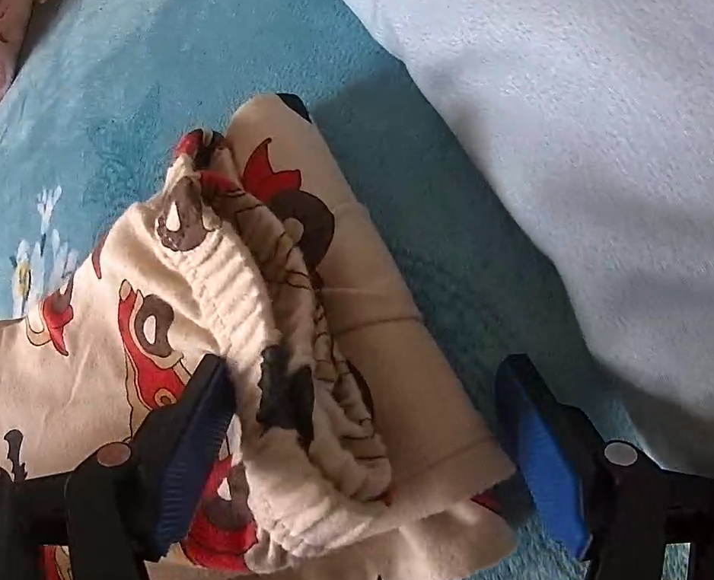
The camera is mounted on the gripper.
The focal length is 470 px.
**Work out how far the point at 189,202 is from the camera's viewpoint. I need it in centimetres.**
~11.4 cm

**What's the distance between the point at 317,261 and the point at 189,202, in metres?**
~0.037 m

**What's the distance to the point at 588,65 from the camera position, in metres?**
~0.079 m

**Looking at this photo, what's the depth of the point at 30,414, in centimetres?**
~16.7 cm

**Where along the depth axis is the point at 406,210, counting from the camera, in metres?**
~0.146 m

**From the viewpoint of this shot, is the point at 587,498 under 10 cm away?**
yes

